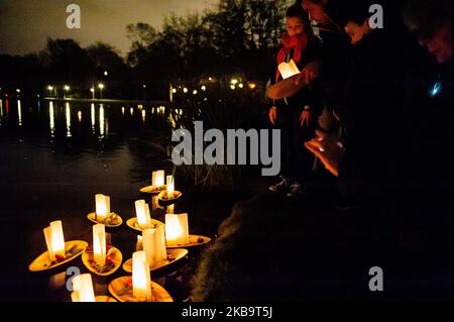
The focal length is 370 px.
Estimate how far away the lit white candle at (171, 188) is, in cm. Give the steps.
Endpoints: (170, 175), (170, 198)
Physical size: about 32.2 cm
Size in the image = 198 - 175 = 23 px
Distance from the camera = focal length * physical size / size in the image = 370 * 32.2 / 23 = 518.0 cm
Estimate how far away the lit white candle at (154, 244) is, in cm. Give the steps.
Endpoints: (149, 228), (153, 268)
Physical size: about 35.2 cm
Size in the image = sqrt((153 - 149)^2 + (268 - 228)^2) = 40 px
Distance from the camera = focal length * physical size / size in the image = 370 * 35.2 / 40 = 325.6 cm
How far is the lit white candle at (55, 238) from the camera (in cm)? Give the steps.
Endpoints: (51, 221), (58, 260)
Physical size: about 36.1 cm
Size in the image = sqrt((58 - 51)^2 + (260 - 221)^2) = 40 px
Distance from the camera = focal length * physical size / size in the image = 370 * 36.1 / 40 = 333.9 cm
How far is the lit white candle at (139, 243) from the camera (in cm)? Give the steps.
Endpoints: (139, 234), (139, 250)
Physical size: about 16.5 cm
Size in the image = 250 - 234 = 16 px
Distance from the camera = focal length * physical size / size in the image = 370 * 16.5 / 16 = 381.6 cm
